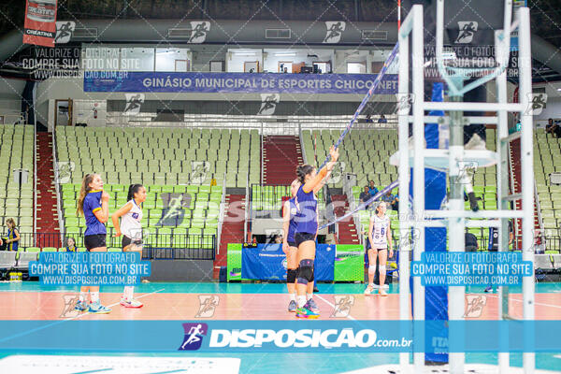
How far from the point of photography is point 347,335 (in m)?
4.32

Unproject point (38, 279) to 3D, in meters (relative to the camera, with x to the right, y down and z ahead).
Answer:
(-5.85, 2.23, 13.45)

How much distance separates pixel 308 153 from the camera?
778 inches

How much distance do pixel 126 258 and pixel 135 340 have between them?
282 cm

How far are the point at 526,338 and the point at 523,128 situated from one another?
1108 mm

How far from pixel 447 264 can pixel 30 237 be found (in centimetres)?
1426

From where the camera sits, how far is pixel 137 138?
65.8 feet

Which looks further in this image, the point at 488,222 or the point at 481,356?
the point at 481,356

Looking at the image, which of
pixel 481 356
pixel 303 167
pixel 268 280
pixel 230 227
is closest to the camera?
pixel 481 356

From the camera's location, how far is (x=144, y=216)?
1515 cm

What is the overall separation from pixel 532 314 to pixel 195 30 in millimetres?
21047

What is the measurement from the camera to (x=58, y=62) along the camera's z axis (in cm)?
2325

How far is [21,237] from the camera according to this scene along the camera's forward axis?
15.1 m

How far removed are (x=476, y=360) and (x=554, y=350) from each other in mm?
762

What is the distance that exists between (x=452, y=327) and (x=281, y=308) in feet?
15.6

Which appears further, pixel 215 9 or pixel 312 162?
pixel 215 9

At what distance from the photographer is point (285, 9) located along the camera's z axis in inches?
901

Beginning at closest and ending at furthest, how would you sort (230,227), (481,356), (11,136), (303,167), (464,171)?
(464,171), (481,356), (303,167), (230,227), (11,136)

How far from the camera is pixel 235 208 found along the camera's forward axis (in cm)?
1686

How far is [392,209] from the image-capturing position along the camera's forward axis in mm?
15328

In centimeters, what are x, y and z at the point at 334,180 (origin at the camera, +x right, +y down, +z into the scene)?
(176, -20, 1820)

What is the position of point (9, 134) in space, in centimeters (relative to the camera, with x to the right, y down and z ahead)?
(-978, -191, 2008)

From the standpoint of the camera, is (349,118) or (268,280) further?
(349,118)
